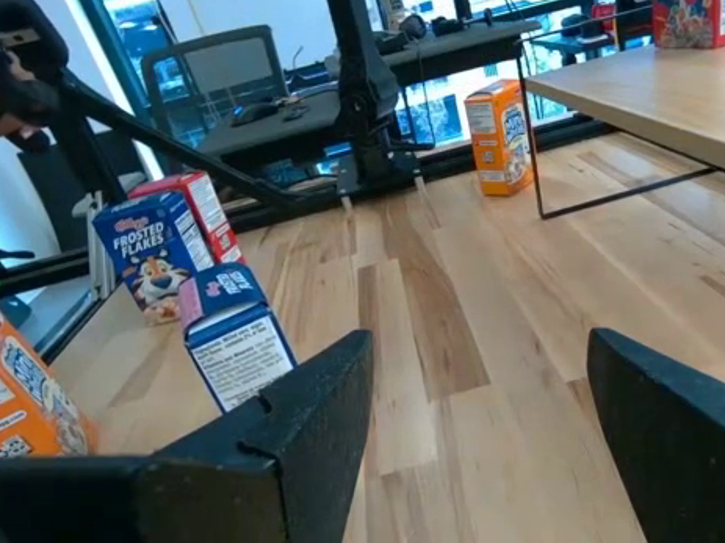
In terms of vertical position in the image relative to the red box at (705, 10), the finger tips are further down.
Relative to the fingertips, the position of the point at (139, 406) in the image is lower.
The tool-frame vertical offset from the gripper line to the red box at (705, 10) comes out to 4.0 inches up.
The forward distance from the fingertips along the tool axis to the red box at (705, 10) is 13.5 inches.
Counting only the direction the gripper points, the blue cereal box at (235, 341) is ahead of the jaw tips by 4.3 inches.
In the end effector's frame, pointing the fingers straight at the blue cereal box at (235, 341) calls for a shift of 4.1 inches to the left and 2.4 inches down.
